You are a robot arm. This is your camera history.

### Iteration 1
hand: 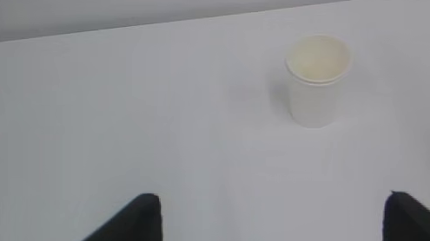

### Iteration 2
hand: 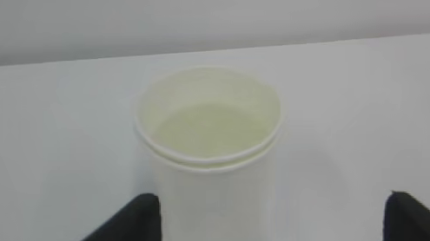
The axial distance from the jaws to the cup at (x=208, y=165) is 5.3cm.
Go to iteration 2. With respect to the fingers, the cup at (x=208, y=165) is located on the left.
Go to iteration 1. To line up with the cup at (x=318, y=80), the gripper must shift right.
